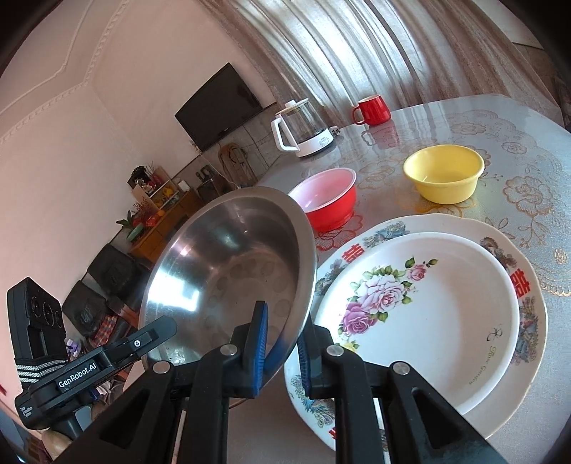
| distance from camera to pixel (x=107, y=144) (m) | 2.20 |
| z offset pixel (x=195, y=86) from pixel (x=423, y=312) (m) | 1.55 |
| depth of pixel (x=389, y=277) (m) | 0.17 |
